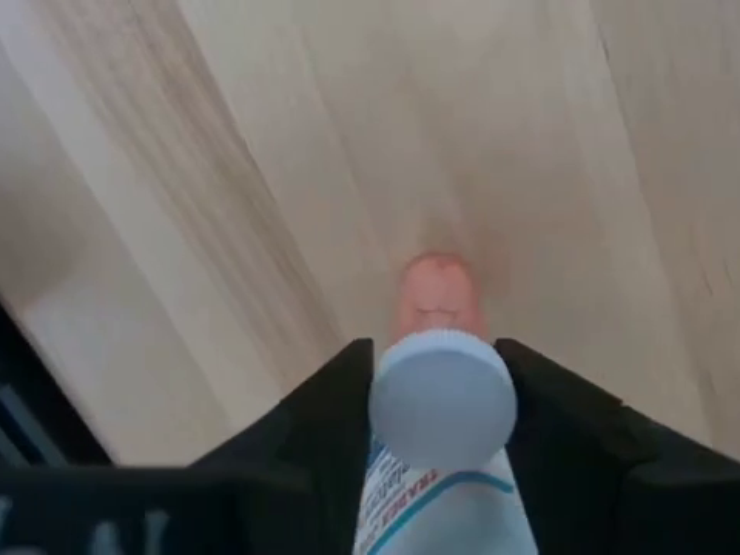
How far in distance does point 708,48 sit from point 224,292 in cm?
14.7

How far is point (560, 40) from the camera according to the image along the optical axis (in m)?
0.123

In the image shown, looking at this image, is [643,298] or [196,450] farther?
[196,450]

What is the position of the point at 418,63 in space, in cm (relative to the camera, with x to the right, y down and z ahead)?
(1.3, -5.5, 12.7)

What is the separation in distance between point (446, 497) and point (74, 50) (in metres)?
0.142

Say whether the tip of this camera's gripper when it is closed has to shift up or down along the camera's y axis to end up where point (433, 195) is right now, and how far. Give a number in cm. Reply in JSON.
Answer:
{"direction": "up", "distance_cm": 4.1}

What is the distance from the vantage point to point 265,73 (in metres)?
0.131

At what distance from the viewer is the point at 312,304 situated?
15.0cm

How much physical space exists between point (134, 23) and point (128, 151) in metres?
0.033

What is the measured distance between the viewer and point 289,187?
14.0 cm

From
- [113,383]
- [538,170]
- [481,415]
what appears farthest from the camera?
[113,383]

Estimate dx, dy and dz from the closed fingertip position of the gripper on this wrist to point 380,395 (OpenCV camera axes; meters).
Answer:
(-0.013, 0.001, -0.024)

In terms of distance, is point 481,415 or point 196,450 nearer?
point 481,415

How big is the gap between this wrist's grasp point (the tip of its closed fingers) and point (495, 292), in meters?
0.045

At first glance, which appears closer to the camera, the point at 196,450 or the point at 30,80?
the point at 30,80

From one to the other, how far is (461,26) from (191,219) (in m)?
0.090

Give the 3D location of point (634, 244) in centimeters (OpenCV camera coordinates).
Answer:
(7.5, -0.9, 13.8)

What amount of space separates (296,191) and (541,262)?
7.3cm

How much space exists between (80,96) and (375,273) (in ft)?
0.305

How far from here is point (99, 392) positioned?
0.166 metres

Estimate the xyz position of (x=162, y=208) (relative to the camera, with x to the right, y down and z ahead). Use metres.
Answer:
(-0.059, -0.020, 0.144)

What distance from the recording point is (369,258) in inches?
5.69

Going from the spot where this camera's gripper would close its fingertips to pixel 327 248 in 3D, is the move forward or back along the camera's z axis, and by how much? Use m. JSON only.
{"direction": "forward", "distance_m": 0.036}

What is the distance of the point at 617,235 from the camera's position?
137 millimetres

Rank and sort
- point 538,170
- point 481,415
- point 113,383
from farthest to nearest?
1. point 113,383
2. point 538,170
3. point 481,415

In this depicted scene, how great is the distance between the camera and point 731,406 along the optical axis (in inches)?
5.98

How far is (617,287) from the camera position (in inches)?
5.60
